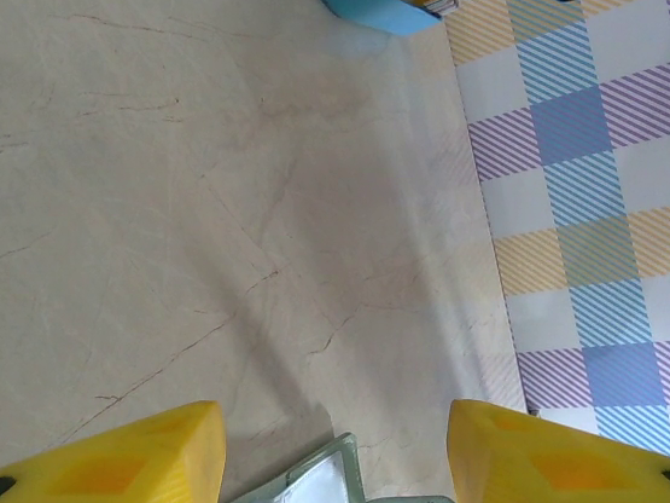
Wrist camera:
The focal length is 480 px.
Is the spot at pixel (561, 346) nearer the camera than the spot at pixel (306, 177), or is it the reverse? Tell me briefly.
the spot at pixel (306, 177)
Estimate depth: the spot at pixel (210, 366). A rough figure will do. Answer in a sentence.
I'd say 18 centimetres.
Could you estimate how far the spot at pixel (576, 447) is from the camera? A rough figure will do. Answer in a sentence.
The spot at pixel (576, 447) sits about 7 centimetres away.
Length of the straight line joining the spot at pixel (339, 91) and the spot at pixel (210, 366)? A rough figure will do. Tell me briefly.
Roughly 22 centimetres.
between the spot at pixel (266, 252) and the spot at pixel (339, 91) which is further from camera
Answer in a sentence.
I think the spot at pixel (339, 91).
If I'm looking through this camera, how far away is the spot at pixel (482, 183)? A rough figure will do. Tell me briefly.
Roughly 72 centimetres from the viewpoint.
Estimate the distance that separates the spot at pixel (482, 183) and the spot at pixel (576, 447). A rough figure will do. Tell me briefly.
About 69 centimetres, straight-line.
